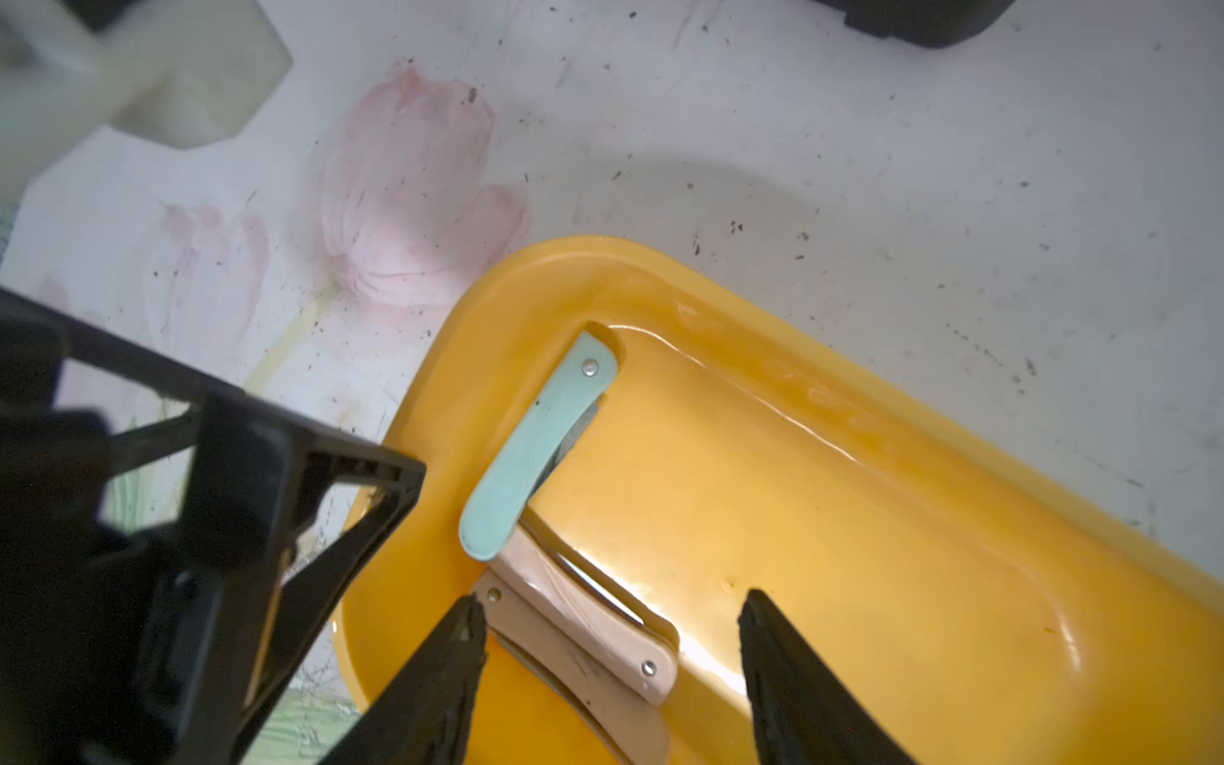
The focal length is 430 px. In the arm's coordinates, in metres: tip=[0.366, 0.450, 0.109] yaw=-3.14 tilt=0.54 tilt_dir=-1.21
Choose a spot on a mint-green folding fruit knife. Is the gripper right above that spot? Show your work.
Mint-green folding fruit knife: at (530, 449)
Going straight down, the gripper lands at: (649, 517)
Error right in the image ≈ -0.048 m
Error up in the image ≈ 0.025 m
Image right, in the arm's axes = (cos(yaw), sin(yaw)) = (cos(-3.14), sin(-3.14)) = (-1.000, -0.002)
Image up, in the arm's axes = (-sin(yaw), cos(yaw)) = (0.002, -1.000)
Move = error right × image right + error up × image up = -0.048 × (-1.000, -0.002) + 0.025 × (0.002, -1.000) = (0.048, -0.025) m
New position = tip + move = (0.366, 0.450) + (0.048, -0.025) = (0.414, 0.425) m
Distance to move = √(0.048² + (-0.025)²) = 0.054 m
Lined up (within 0.02 m)? 0.054 ≥ 0.02, so no
